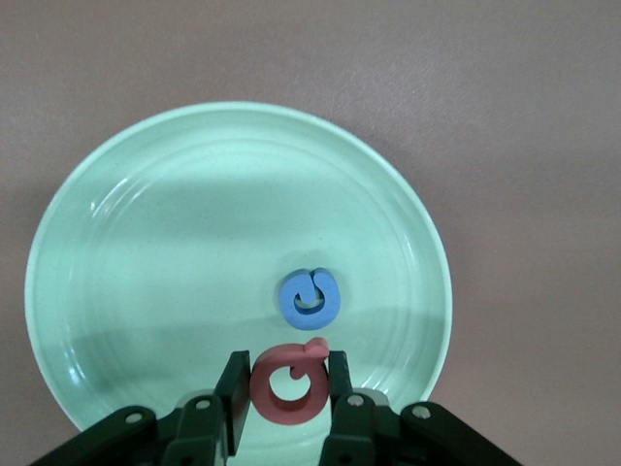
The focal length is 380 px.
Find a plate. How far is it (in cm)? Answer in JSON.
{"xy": [169, 240], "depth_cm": 18.7}
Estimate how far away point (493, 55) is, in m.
0.176
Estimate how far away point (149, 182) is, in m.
0.180
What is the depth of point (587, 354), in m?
0.208
